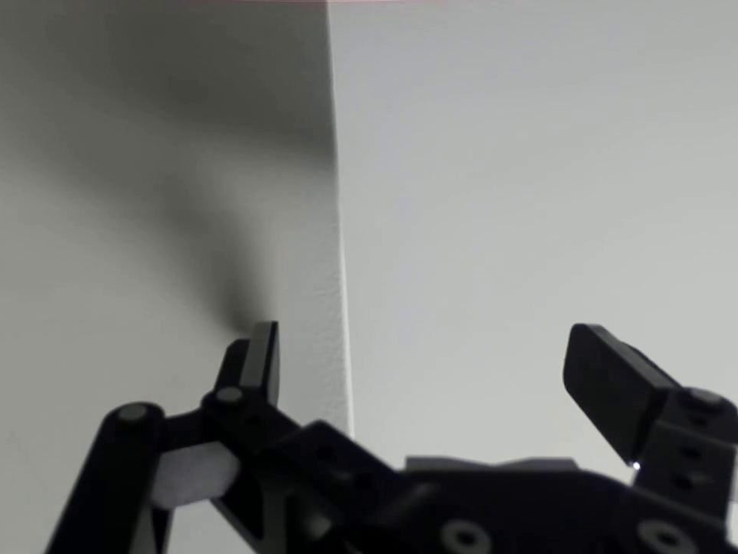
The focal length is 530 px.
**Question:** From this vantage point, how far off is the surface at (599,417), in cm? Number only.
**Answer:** 15

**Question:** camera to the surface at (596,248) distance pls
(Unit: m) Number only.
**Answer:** 0.33

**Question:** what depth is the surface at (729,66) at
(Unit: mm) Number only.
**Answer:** 347

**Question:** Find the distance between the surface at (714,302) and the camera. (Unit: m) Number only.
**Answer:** 0.34

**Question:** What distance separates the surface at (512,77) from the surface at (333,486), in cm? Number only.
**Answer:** 30

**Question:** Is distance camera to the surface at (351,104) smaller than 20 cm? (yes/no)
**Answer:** No

